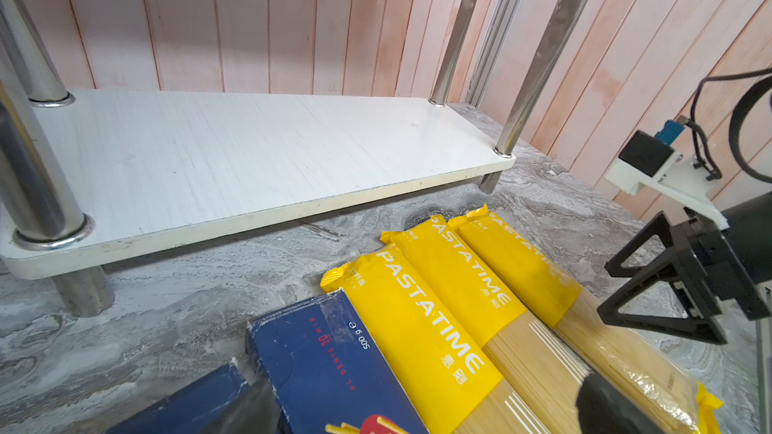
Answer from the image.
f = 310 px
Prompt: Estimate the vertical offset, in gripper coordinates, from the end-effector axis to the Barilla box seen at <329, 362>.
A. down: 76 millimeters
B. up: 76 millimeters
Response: A.

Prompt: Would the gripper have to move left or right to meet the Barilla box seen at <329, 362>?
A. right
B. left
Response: B.

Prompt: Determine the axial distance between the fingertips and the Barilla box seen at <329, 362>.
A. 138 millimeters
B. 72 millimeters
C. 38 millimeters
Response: B.

